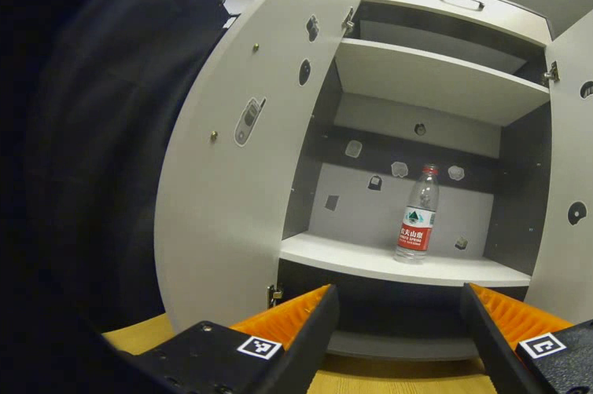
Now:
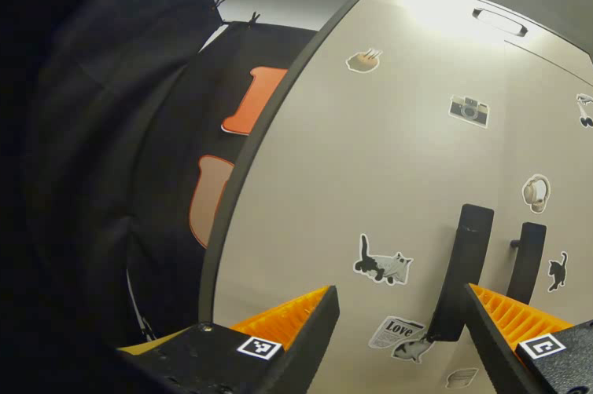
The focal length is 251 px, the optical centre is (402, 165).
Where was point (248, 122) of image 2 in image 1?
hidden
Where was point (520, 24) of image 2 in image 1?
[478, 2]
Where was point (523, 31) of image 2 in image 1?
[481, 6]
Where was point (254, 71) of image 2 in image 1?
hidden
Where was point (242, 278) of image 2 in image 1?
[290, 182]
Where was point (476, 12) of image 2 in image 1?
out of view
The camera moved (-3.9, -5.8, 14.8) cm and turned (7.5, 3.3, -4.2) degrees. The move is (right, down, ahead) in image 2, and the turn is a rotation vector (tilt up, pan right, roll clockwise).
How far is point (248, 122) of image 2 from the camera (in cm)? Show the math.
Same point in image 1: hidden, so can't triangulate
Estimated depth ≈ 63.6 cm
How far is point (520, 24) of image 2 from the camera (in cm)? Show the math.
Same point in image 1: (478, 2)
Lens distortion: too large to triangulate
Estimated depth ≈ 37.0 cm
